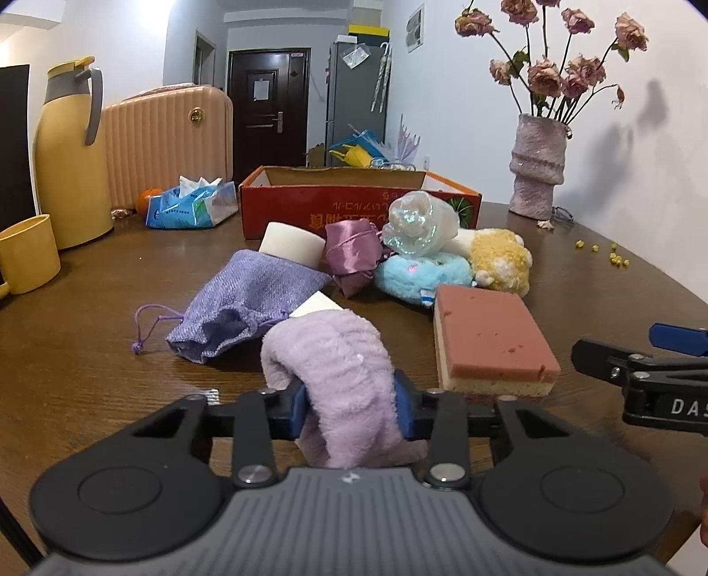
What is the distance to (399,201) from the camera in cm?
28.2

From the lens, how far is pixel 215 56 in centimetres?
314.4

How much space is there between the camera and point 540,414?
0.08 m

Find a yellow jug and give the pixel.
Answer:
(71, 151)

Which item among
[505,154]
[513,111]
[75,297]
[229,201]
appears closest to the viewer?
[75,297]

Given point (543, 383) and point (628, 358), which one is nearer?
point (628, 358)

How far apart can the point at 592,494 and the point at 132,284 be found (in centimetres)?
38.4

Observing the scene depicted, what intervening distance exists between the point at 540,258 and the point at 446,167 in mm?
1401

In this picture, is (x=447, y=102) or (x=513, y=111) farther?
(x=447, y=102)

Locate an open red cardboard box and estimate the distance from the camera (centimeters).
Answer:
(354,200), 41.1 centimeters

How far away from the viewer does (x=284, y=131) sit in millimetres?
4340

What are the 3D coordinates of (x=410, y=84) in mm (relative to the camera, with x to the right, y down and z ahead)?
(437, -1580, 2090)

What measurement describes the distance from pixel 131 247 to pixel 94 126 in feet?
0.68

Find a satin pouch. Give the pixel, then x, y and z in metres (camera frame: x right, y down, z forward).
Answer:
[354, 253], at (0.002, -0.036, 0.278)

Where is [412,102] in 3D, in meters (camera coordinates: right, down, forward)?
(0.439, -1.412, 2.096)

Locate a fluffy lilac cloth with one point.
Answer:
(336, 368)

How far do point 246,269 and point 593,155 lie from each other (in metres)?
0.91

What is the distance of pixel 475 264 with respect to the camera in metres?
0.29

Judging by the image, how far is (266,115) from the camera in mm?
4186

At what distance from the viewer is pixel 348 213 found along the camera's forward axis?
41.9cm

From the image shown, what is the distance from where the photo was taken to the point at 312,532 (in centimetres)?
4.4

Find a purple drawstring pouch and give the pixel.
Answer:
(248, 306)

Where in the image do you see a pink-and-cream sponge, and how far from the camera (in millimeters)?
(487, 341), 190 millimeters
